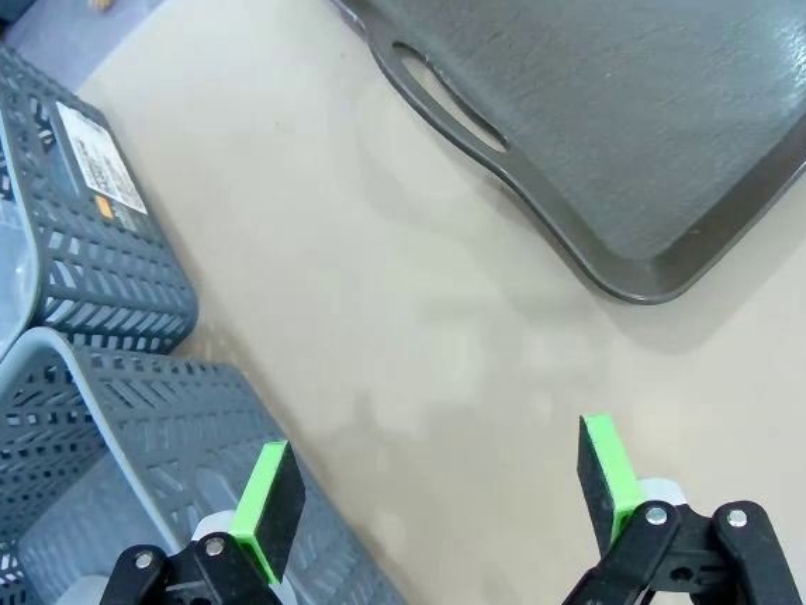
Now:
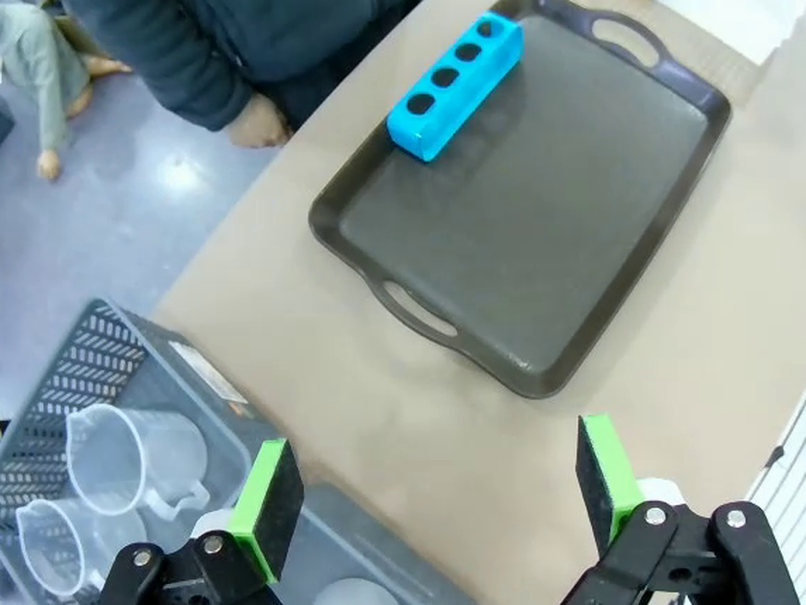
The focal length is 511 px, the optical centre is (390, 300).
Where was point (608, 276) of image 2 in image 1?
[772, 137]
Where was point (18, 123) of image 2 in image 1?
out of view
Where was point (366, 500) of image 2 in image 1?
[285, 412]
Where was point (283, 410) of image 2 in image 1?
[197, 235]
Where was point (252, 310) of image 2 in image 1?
[197, 83]
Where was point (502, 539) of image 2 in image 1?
[498, 543]
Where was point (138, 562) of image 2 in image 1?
on the gripper
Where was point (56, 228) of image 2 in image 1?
[98, 59]
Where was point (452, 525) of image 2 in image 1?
[417, 495]
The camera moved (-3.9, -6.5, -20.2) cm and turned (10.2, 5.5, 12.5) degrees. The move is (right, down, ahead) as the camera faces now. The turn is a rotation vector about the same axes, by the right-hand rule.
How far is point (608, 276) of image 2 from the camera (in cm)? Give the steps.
Match in image 1: (772, 137)
Lens distortion: too large to triangulate
Depth by eye: about 44.4 cm
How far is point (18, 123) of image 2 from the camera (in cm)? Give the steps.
Match in image 1: out of view, so can't triangulate
Depth by eye: about 195.0 cm
